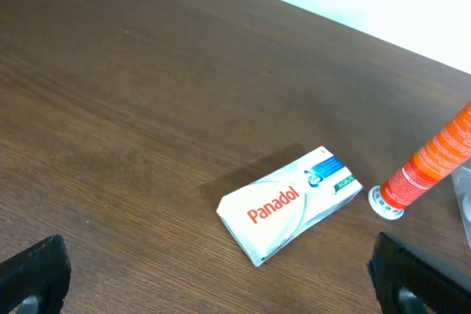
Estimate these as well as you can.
### To centre the orange tube by extending the frame, which side should I extend, left or right?
[A] right
[B] left
[A] right

### On which side of the orange tube, right or left as the camera sees it, should a brace go so it doesn't tip when the gripper pushes it sideways?
[A] left
[B] right
[B] right

